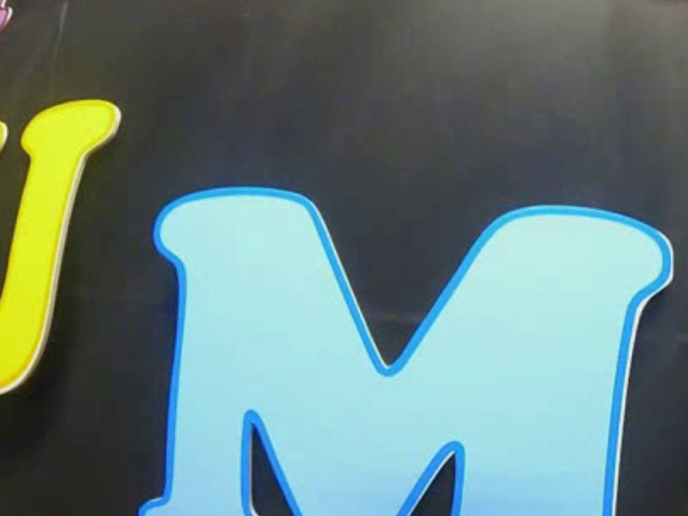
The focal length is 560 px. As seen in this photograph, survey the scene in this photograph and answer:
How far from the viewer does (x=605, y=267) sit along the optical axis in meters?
0.289

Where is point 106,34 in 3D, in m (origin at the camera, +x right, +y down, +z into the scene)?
(-0.257, -0.257, 0.470)

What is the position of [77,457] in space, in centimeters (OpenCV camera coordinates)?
(-23.7, 17.4, 38.9)

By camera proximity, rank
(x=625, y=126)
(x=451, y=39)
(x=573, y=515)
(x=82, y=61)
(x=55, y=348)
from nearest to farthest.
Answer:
(x=573, y=515) → (x=625, y=126) → (x=451, y=39) → (x=55, y=348) → (x=82, y=61)

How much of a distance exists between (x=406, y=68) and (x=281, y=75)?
3.79 inches

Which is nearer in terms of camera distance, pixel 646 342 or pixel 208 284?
pixel 646 342

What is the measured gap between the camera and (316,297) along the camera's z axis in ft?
1.091

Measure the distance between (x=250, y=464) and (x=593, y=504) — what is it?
219 millimetres

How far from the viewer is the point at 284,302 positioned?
33.7 centimetres

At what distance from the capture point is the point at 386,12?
38.5 cm

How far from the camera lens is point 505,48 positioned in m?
0.352

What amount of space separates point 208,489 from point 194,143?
0.920 feet

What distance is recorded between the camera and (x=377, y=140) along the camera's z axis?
357 mm

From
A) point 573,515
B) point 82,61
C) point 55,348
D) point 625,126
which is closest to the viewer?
point 573,515

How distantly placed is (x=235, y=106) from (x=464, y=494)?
34.7 centimetres

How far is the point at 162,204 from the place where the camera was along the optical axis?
0.393 meters

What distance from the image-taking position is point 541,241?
0.304m

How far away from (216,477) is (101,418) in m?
0.124

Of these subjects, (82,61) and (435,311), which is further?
(82,61)

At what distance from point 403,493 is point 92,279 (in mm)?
297

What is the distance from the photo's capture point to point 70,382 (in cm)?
39.7

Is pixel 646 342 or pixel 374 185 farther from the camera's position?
pixel 374 185

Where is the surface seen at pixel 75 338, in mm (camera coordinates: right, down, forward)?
(-224, 65, 400)
